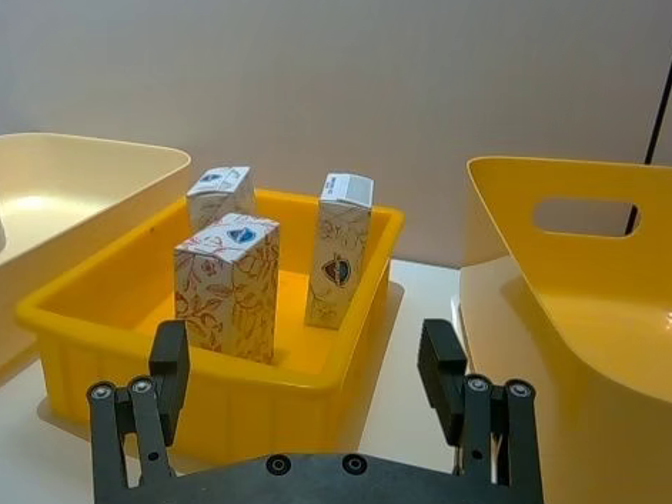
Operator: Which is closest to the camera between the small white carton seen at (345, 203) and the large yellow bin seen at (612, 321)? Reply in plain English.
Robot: Looking at the small white carton seen at (345, 203) and the large yellow bin seen at (612, 321), the camera sits closer to the small white carton.
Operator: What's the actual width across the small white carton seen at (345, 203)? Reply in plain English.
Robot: The width of the small white carton seen at (345, 203) is 3.4 centimetres.
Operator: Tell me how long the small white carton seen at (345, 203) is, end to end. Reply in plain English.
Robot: Measured along its longest side, the small white carton seen at (345, 203) is about 11.2 centimetres.
